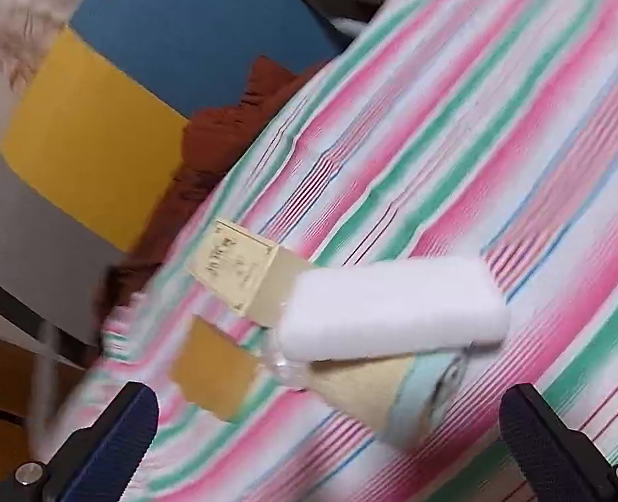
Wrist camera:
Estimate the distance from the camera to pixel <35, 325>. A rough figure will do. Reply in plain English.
The camera depth at pixel <35, 325> is 45 inches.
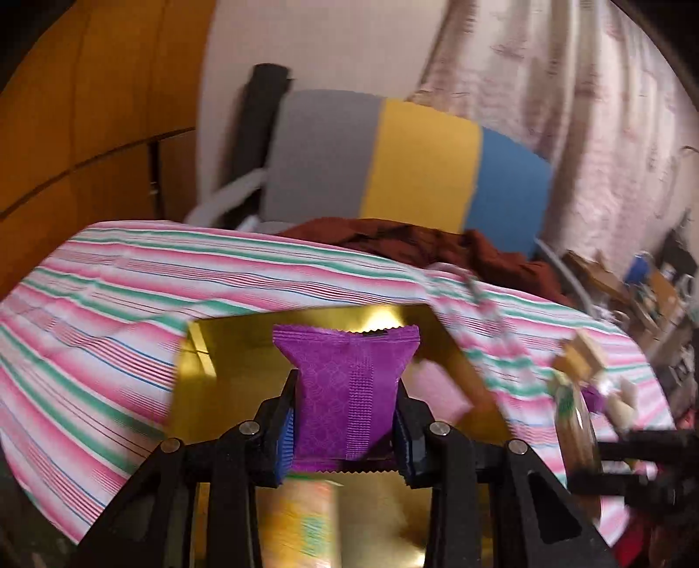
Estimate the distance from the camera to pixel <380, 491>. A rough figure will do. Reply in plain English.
The camera depth at pixel <380, 491> is 7 inches.
